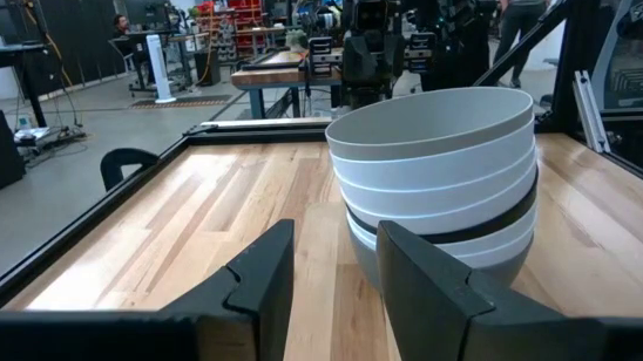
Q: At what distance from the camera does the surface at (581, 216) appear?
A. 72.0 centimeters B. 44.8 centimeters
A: B
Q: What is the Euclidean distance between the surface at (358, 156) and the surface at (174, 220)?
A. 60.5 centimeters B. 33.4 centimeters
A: B
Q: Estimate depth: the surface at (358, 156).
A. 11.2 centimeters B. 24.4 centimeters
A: B
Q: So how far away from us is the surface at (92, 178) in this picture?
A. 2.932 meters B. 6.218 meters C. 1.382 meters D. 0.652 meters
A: A
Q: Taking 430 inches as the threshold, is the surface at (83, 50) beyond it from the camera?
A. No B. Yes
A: A
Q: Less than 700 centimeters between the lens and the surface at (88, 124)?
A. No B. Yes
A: B
